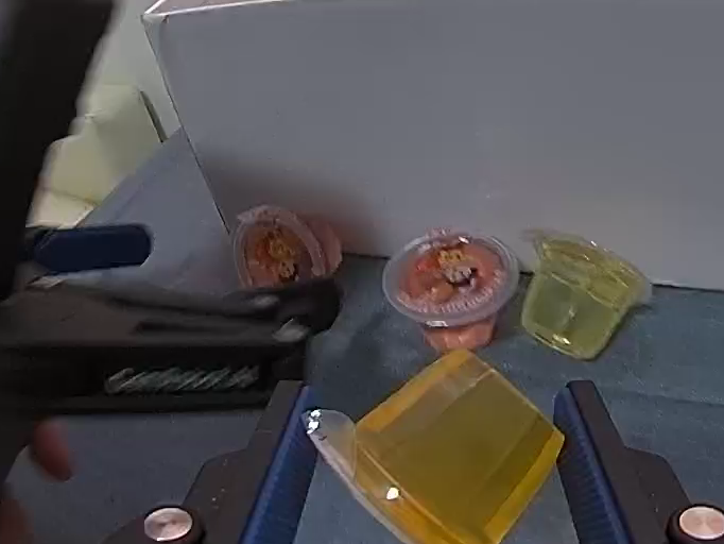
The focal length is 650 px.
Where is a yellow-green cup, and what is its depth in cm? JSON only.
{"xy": [581, 294], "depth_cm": 21.6}
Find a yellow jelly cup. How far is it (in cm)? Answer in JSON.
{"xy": [453, 470], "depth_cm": 9.4}
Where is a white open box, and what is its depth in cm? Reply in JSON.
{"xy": [549, 114], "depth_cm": 20.9}
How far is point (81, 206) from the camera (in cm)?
86.4
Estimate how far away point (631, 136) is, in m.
0.205
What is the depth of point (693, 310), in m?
0.232
